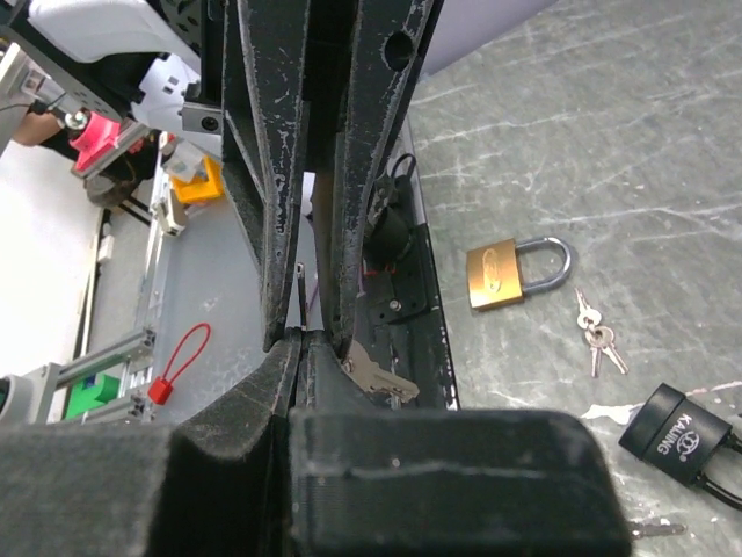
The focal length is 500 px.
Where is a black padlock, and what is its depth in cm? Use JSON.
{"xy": [674, 435], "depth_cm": 34.7}
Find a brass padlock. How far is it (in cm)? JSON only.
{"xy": [496, 287], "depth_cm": 49.6}
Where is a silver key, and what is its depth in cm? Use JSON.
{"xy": [598, 335], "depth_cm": 43.1}
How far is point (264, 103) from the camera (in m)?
0.126
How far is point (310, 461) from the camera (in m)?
0.032
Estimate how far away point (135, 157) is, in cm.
138.0
